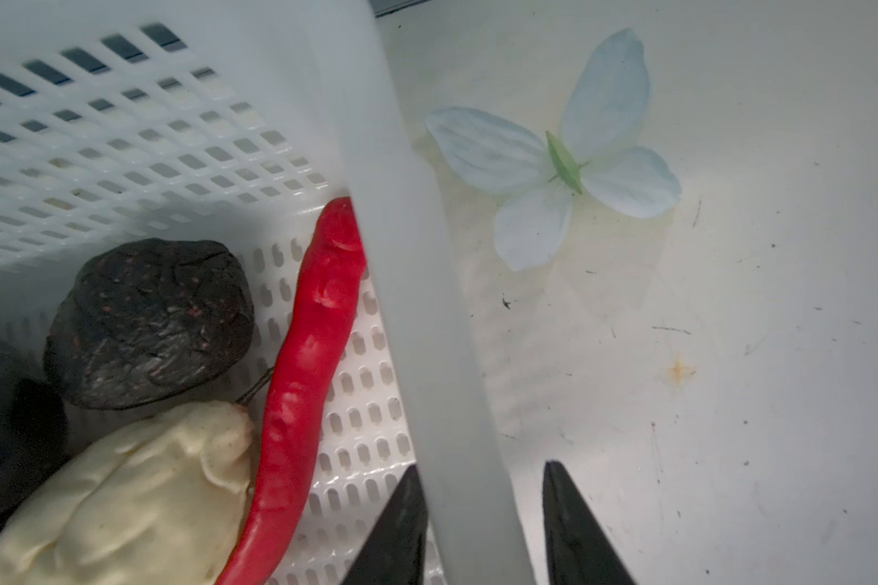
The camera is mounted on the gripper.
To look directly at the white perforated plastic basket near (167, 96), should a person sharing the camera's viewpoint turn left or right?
left
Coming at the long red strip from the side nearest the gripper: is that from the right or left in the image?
right
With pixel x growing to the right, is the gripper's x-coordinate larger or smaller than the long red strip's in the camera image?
larger
